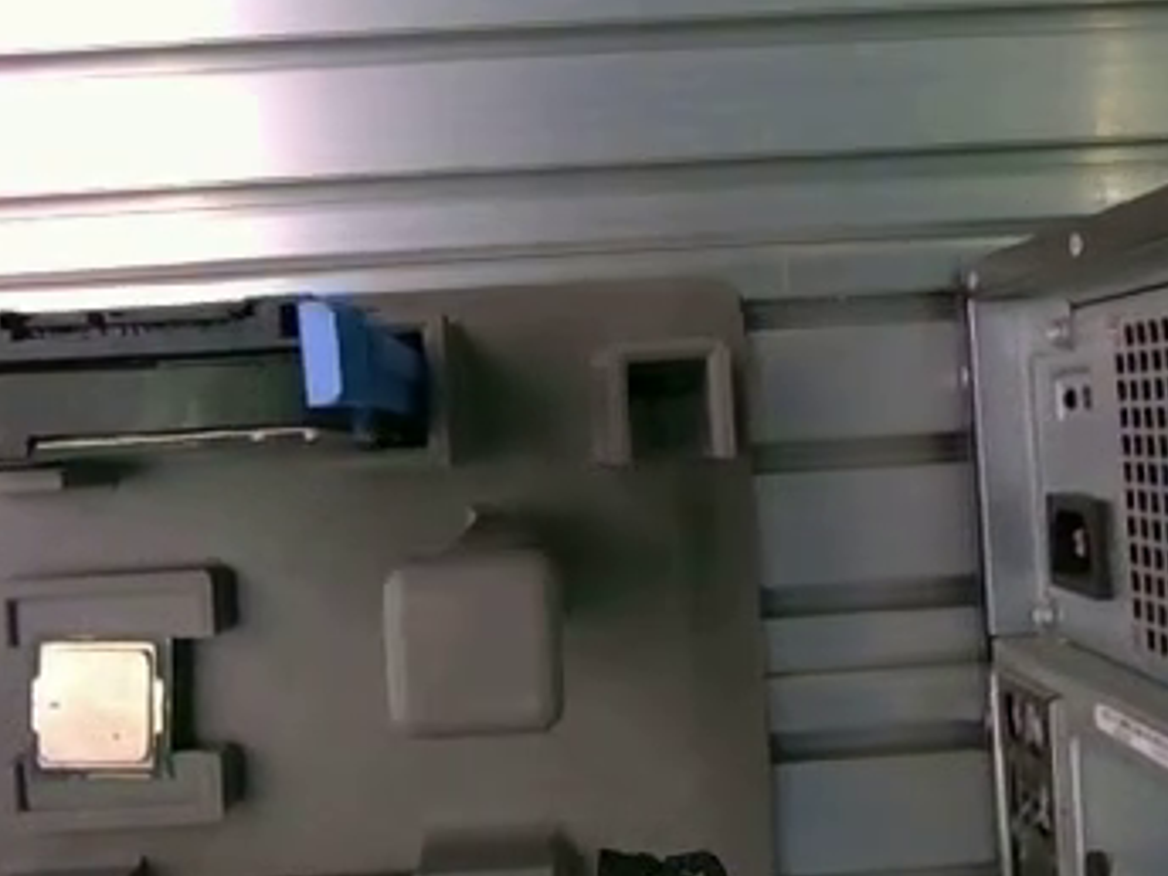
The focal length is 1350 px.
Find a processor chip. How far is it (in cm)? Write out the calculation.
Pixel: (96, 687)
Endpoints: (32, 706), (164, 706)
Apparent size = 164 − 32 = 132 px
True size ≈ 3.4 cm
Distance = focal length × true size ÷ apparent size = 1350 × 3.4 ÷ 132 = 34.8 cm
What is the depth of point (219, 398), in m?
0.21
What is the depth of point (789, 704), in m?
0.37
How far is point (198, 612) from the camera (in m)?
0.35
